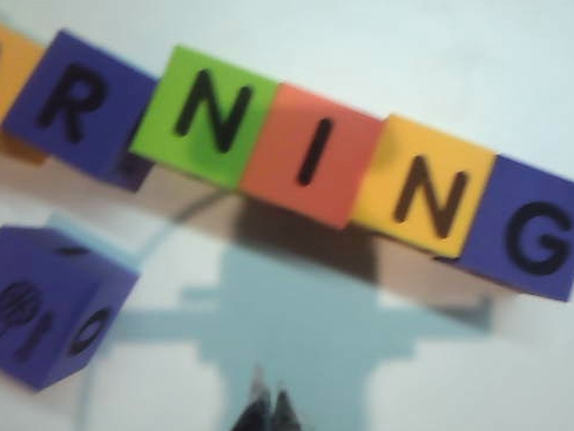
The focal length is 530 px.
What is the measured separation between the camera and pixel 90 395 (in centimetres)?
28.9

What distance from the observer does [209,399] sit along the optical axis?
287 mm

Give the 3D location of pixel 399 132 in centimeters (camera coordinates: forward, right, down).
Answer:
(23.9, 5.1, -3.8)

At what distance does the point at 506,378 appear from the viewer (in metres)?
0.283

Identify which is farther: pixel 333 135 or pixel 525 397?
pixel 525 397

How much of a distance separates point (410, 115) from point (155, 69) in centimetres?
14.3

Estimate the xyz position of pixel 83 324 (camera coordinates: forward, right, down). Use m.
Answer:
(0.246, -0.090, 0.048)

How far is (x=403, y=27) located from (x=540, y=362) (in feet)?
0.650

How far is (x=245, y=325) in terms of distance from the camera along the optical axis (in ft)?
0.948

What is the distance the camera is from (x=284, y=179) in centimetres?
23.9

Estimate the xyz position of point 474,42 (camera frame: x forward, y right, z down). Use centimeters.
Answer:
(29.3, 10.6, -9.7)

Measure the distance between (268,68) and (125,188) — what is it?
0.100 m

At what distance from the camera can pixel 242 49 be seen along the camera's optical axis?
29.7 cm

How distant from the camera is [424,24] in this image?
0.295 meters

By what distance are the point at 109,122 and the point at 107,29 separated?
8.6 cm

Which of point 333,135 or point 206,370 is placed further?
point 206,370

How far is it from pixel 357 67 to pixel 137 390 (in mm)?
209

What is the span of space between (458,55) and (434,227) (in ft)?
0.377

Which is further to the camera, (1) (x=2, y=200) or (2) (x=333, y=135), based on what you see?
(1) (x=2, y=200)

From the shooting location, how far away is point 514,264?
9.22 inches

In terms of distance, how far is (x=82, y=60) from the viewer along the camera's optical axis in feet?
0.803
